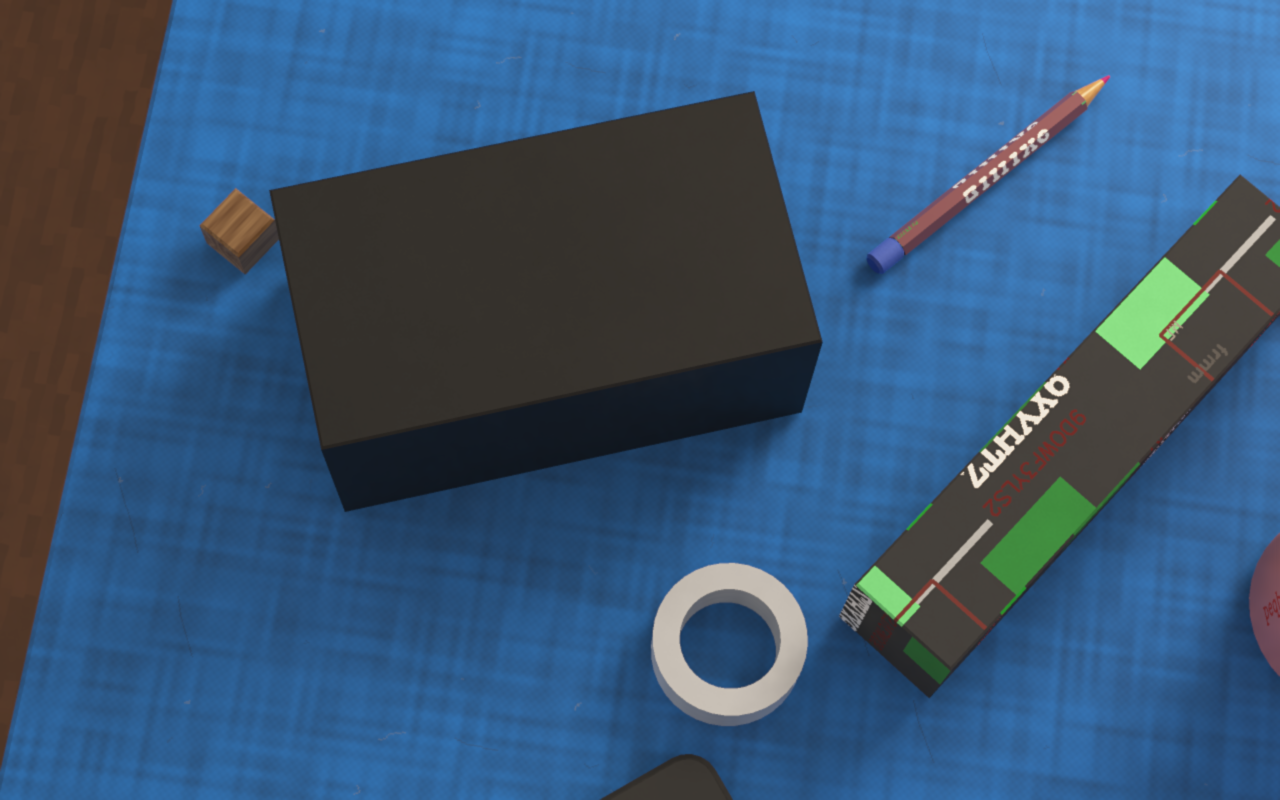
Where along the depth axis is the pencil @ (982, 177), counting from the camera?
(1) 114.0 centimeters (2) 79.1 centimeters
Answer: 2
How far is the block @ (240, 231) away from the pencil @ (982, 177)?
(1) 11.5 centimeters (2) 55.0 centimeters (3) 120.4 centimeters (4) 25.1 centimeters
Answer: 4
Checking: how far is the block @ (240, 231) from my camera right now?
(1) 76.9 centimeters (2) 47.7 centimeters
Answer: 1
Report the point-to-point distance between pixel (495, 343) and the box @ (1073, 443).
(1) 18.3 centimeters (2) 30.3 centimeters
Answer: 1
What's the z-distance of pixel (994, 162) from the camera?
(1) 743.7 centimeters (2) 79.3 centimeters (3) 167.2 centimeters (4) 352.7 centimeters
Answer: 2
